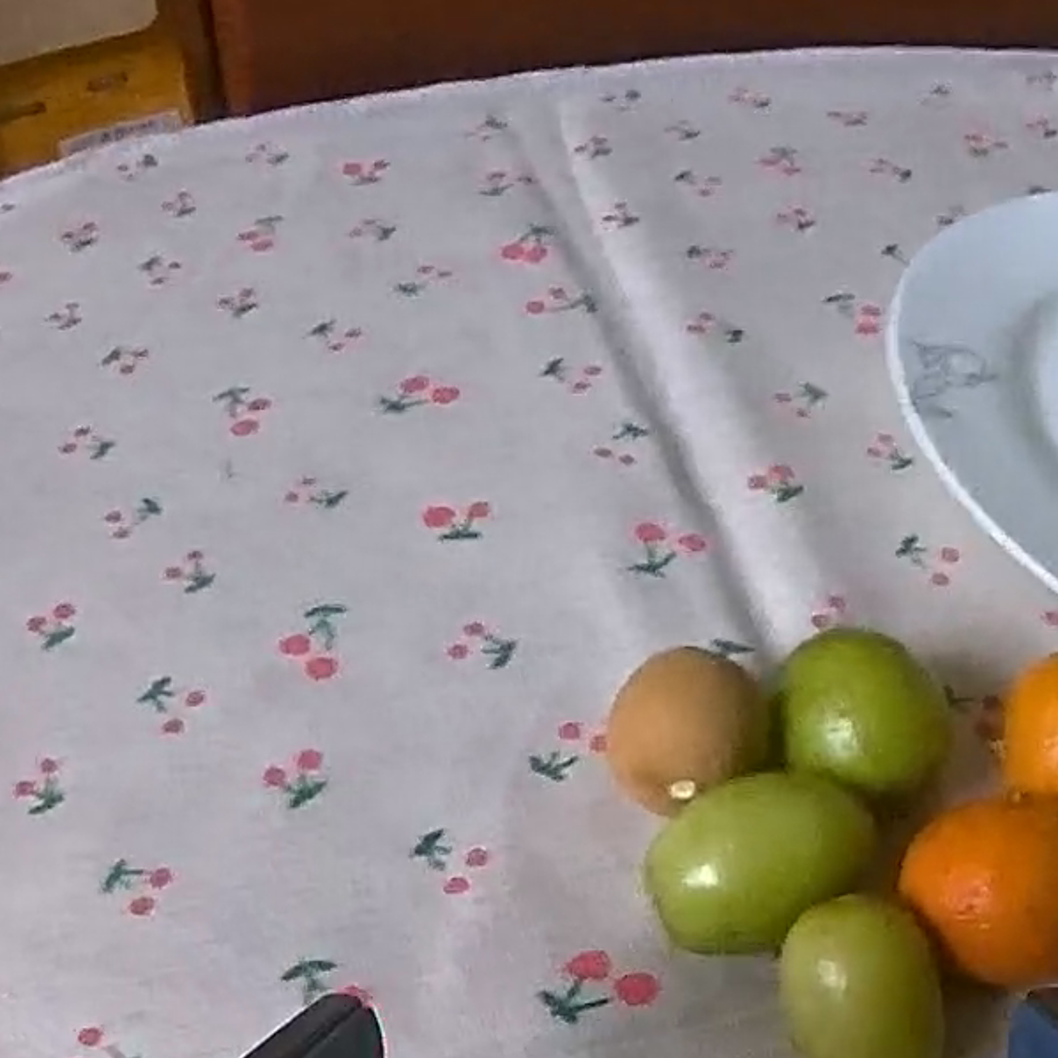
The green fruit at x=751, y=852 would end up on which side, left or right, if the picture were turned through 360°?
right

Imagine arms parked at each side of the frame. Which arm, right or left, would need to stretch less to reach the cherry-print cloth at x=163, y=581?
left

